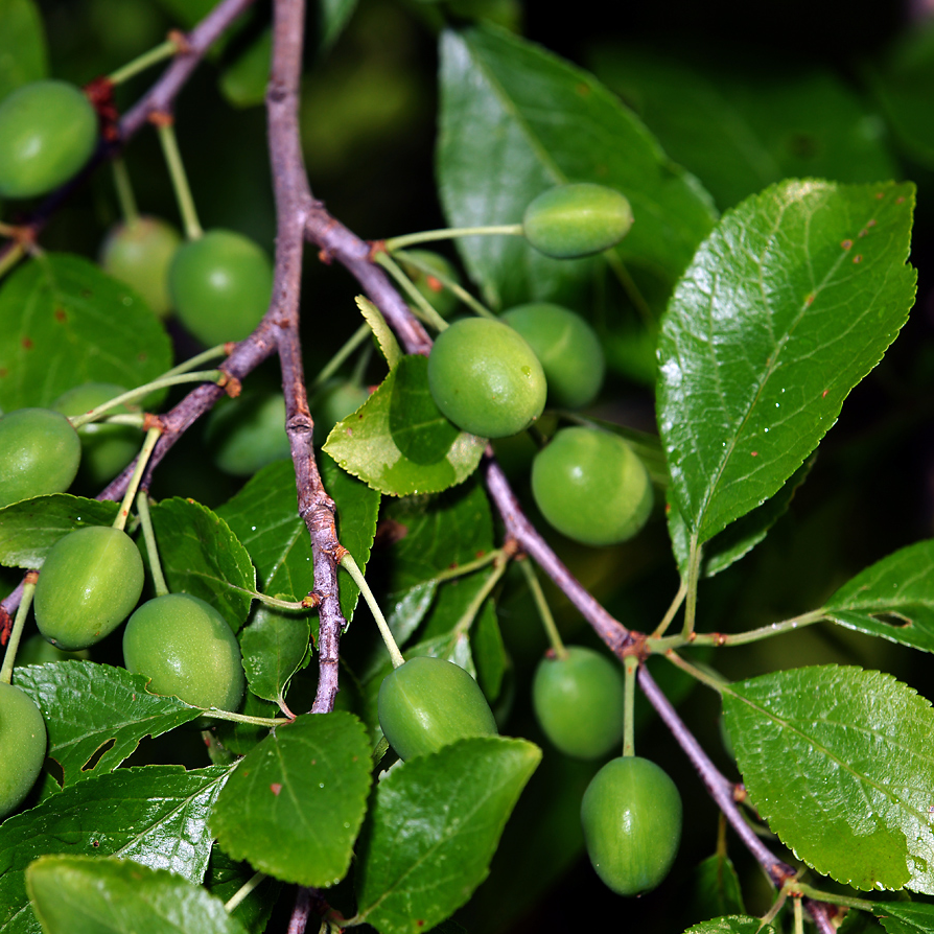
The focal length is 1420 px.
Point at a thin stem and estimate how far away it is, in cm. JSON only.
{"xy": [451, 234], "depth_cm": 21.3}
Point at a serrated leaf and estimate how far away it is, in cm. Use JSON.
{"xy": [778, 339], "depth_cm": 20.0}
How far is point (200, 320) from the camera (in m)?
0.243
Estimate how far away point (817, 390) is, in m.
0.196
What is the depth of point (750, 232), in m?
0.202
